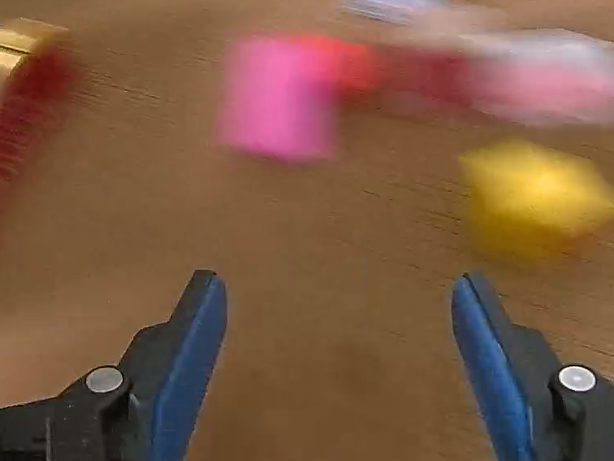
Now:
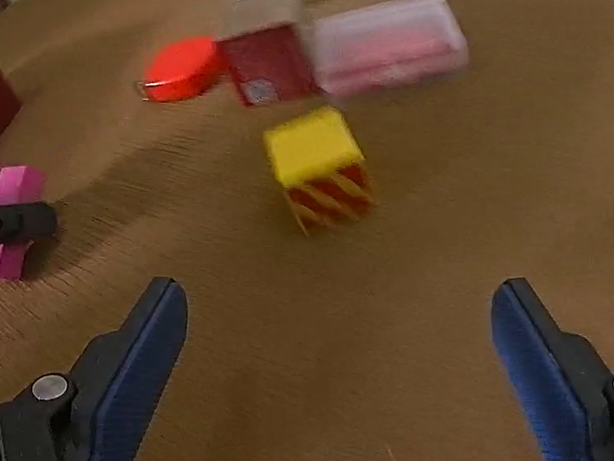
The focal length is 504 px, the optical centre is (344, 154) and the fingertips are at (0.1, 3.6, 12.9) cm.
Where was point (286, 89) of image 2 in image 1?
[449, 108]
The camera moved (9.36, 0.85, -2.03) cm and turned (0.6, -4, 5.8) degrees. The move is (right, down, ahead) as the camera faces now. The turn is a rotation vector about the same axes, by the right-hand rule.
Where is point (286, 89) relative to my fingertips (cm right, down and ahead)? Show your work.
Match in image 1: (449, 108)
Lens distortion: small
With the camera's turn undone = (449, 108) rotated by (-0.6, 4, -5.8) degrees = (481, 100)
Parallax in x = 481 − 286 = 195 px
Pixels from centre = 481 − 344 = 137 px
Depth = (focal length × move right − pixels from centre × move ahead) / parallax = (504 × 9.36 − 137 × (-2.03)) / 195 = (4717.44 − (-278.11)) / 195 = 4995.55 / 195 = 25.6 cm
Right of the camera = (x − centre x) × depth / focal length = (286 − 344) × 25.6 / 504 = -2.9 cm
Down from the camera = (y − centre y) × depth / focal length = (89 − 154) × 25.6 / 504 = -3.3 cm
Offset = (right, down, depth) − fingertips = (-2.9, -3.3, 25.6) − (0.1, 3.6, 12.9) = (-3.0, -6.9, 12.7) cm
Would the fingertips close on that exact spot? no
